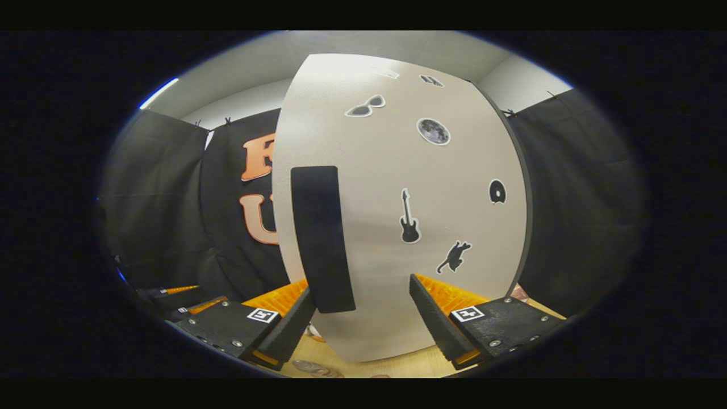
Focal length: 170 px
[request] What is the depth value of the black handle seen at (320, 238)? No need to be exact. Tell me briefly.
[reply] 5 inches or so.
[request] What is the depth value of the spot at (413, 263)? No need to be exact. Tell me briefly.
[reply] 7 inches or so.
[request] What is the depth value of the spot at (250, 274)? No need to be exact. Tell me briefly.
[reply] 32 inches or so.
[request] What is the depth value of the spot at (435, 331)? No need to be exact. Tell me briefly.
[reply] 3 inches or so.
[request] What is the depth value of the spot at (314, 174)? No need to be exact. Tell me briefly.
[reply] 4 inches or so.
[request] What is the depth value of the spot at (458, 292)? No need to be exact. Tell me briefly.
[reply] 4 inches or so.
